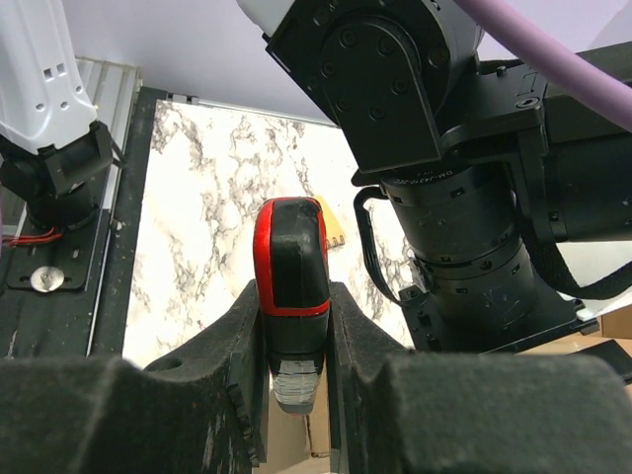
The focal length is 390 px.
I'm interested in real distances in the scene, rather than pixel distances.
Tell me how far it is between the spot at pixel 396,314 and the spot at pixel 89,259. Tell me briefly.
Straight line: 37.7 centimeters.
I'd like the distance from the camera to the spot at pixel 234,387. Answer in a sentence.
That's 7.3 centimeters.
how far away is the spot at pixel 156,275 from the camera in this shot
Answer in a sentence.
The spot at pixel 156,275 sits about 44.2 centimeters away.
